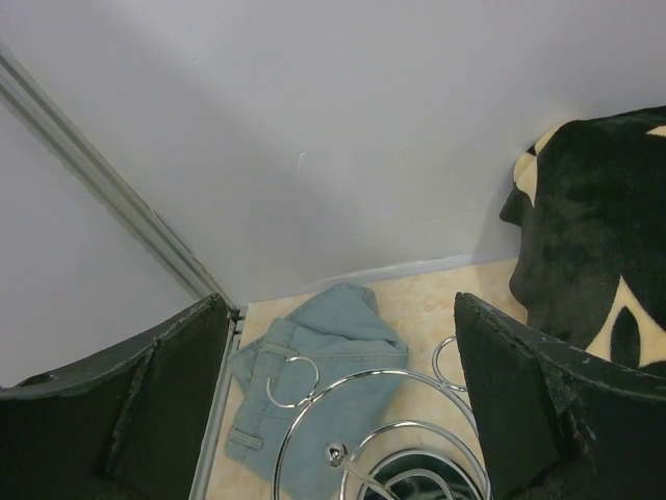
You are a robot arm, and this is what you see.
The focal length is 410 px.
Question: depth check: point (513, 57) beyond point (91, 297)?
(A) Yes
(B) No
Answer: B

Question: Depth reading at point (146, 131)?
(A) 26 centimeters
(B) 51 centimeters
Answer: B

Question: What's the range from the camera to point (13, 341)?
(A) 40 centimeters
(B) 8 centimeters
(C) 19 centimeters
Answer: A

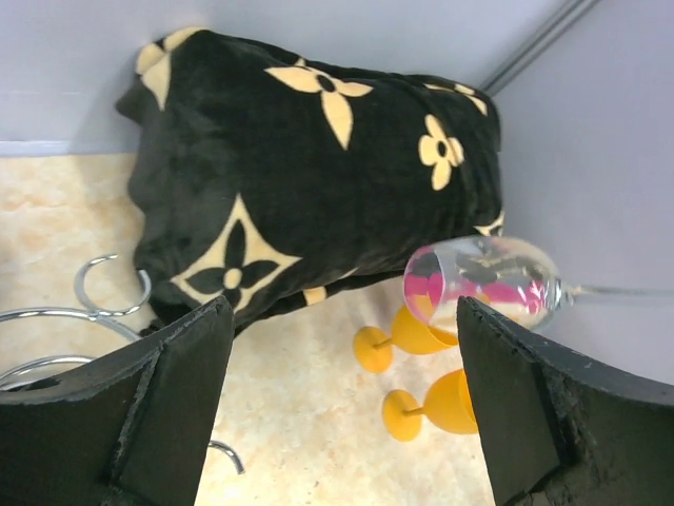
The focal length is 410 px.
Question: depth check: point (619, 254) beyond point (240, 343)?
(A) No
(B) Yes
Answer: B

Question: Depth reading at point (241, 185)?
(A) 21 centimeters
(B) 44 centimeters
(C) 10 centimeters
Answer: B

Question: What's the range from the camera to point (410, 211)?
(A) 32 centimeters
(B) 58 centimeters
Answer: B

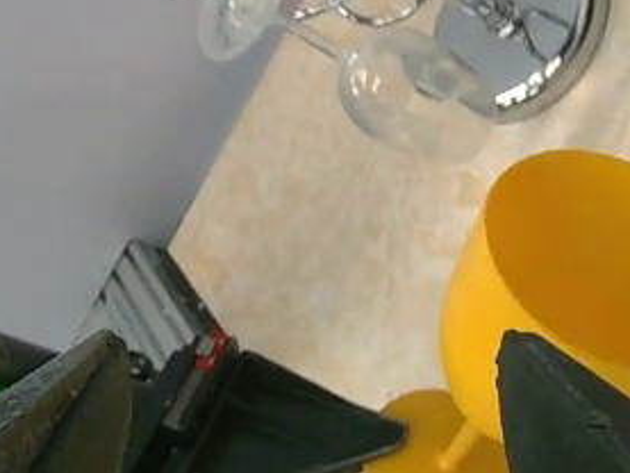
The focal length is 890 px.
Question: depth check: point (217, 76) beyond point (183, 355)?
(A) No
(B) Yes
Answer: B

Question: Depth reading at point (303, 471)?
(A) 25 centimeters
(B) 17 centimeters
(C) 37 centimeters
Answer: C

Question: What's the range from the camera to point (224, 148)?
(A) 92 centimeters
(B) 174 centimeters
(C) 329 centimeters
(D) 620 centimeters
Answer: A

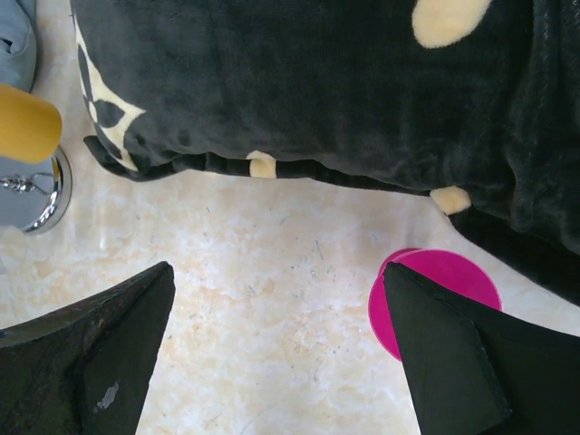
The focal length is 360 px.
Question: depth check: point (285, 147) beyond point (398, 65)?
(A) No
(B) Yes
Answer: B

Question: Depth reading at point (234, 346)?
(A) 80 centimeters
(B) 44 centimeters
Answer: B

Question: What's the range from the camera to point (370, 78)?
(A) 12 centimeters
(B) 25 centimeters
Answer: B

